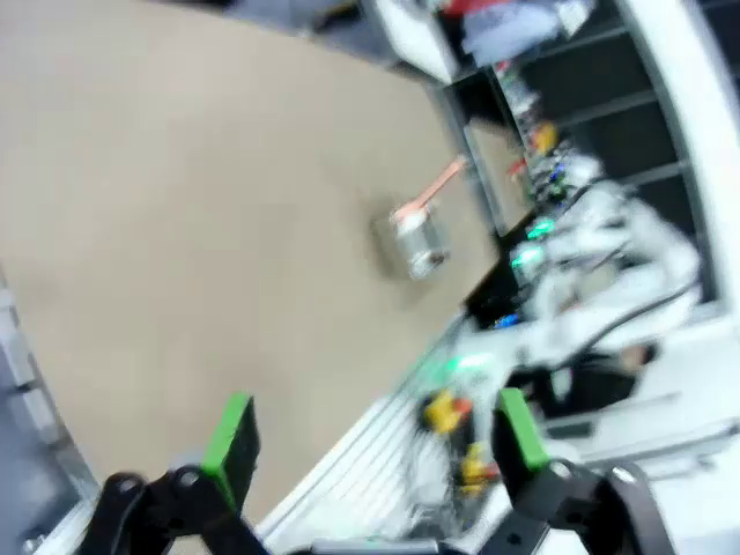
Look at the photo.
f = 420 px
### How far off is the spot at (153, 251) from whoever took this picture?
[A] 17cm [B] 35cm
B

### closer to camera: the spot at (340, 204) or the table at pixel (175, 175)?
[A] the table at pixel (175, 175) [B] the spot at (340, 204)
A

### Can you measure the spot at (419, 352) to the table at pixel (175, 175)?
[A] 15cm [B] 48cm [C] 27cm [D] 86cm
B

### I want to know how far the spot at (265, 253) is from the spot at (138, 401).
[A] 40cm [B] 13cm [C] 23cm
C

### The spot at (138, 401) is it farther from camera than the spot at (419, 352)?
[A] No [B] Yes
A

### Of the spot at (594, 21) and the spot at (269, 445), which lies nearer to the camera?
[A] the spot at (594, 21) [B] the spot at (269, 445)
B

### Looking at this photo, what's the depth of the spot at (265, 253)?
[A] 47cm [B] 217cm [C] 101cm [D] 466cm
A

### So how far is the spot at (340, 204) from the spot at (153, 251)?
[A] 20cm [B] 33cm [C] 55cm [D] 12cm
B

